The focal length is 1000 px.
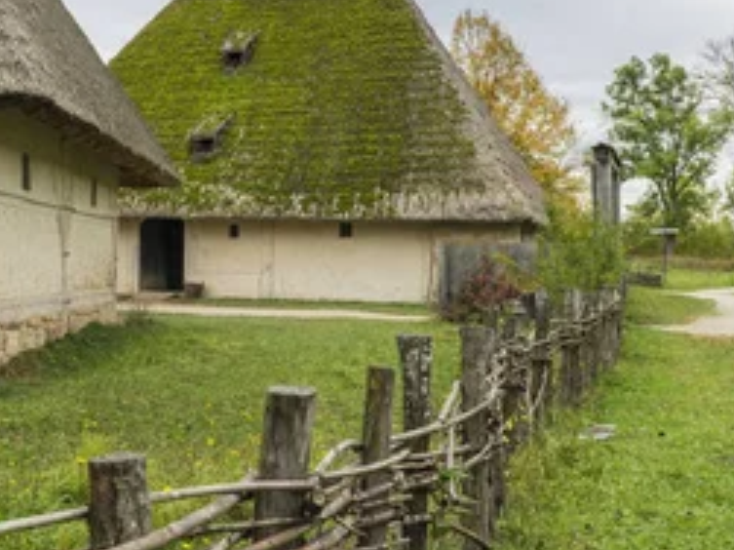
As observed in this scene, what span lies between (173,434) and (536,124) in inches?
957

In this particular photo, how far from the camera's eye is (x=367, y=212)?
1809 cm

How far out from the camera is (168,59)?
22121 millimetres

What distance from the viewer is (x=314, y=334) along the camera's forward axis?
43.0 ft

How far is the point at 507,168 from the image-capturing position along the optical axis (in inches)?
749

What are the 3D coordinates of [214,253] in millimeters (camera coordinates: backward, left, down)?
(-19631, 3046, -440)

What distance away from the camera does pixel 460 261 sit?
58.1 feet

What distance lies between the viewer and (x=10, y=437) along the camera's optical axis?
21.7 ft

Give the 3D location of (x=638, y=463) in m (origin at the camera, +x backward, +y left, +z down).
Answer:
(-6.88, -1.73, 1.21)

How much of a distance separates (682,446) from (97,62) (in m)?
8.40

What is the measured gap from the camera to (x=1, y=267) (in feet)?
29.9

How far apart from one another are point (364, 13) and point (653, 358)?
1128 centimetres

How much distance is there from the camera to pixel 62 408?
767cm

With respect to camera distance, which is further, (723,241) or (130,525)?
(723,241)

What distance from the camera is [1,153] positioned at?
9.09 m

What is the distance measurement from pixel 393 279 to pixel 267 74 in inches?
213

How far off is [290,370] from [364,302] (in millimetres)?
8855

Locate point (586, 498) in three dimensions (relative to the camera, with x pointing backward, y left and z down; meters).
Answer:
(-5.94, -1.21, 1.25)

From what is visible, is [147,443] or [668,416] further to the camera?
[668,416]

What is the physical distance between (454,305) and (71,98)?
876 centimetres

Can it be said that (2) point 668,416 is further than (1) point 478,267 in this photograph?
No

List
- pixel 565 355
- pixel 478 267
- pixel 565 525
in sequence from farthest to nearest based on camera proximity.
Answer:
pixel 478 267 > pixel 565 355 > pixel 565 525

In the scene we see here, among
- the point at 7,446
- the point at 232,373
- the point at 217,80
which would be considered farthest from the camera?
the point at 217,80
